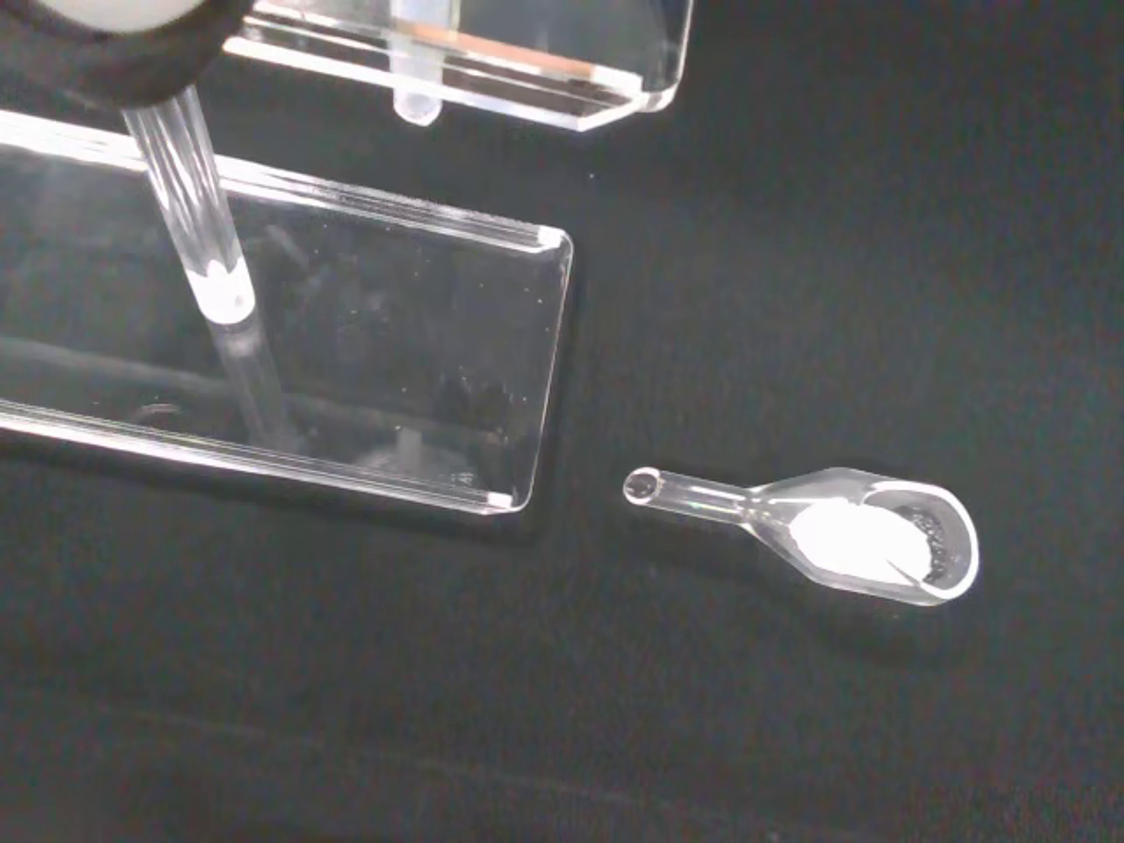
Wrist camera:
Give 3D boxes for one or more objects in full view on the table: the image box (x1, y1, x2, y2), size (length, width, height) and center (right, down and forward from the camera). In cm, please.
1. glass weighing funnel: [623, 467, 978, 606]; [10.4, 3.3, 1.9]; [7.2, 2.9, 32.0] cm

